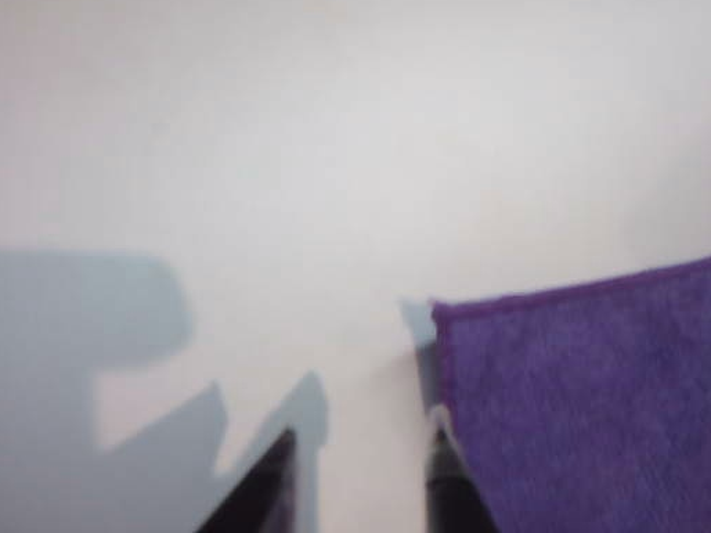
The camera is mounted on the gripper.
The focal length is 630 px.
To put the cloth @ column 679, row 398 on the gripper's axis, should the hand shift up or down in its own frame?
Down.
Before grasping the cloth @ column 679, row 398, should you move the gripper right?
Yes.
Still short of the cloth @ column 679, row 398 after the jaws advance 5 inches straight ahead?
No.
